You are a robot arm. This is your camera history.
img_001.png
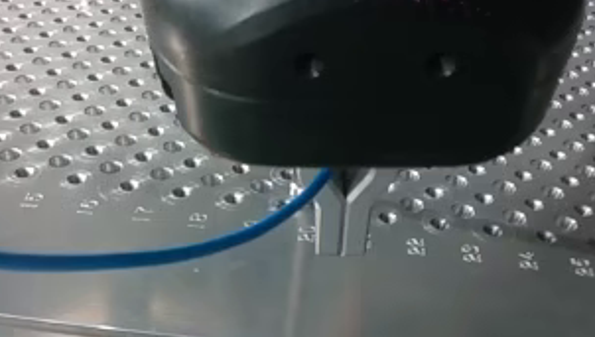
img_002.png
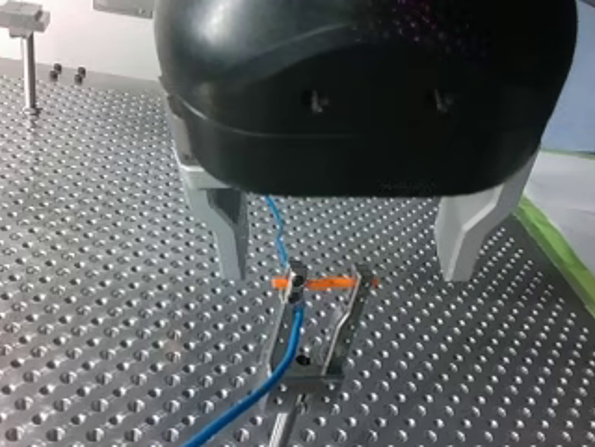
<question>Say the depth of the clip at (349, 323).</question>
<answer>202 mm</answer>
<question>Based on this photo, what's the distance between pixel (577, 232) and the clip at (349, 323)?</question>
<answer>562 mm</answer>
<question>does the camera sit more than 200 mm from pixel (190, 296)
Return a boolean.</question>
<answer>True</answer>
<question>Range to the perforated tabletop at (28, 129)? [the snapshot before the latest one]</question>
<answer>258 mm</answer>
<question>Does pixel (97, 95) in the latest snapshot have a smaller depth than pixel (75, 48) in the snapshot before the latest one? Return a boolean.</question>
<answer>False</answer>
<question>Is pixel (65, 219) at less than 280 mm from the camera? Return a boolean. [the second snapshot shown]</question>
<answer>False</answer>
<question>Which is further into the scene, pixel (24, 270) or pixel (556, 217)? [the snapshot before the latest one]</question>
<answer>Pixel (556, 217)</answer>
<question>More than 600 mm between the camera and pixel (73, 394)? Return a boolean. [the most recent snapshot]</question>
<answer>False</answer>
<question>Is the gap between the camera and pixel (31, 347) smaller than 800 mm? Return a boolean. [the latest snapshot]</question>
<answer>True</answer>
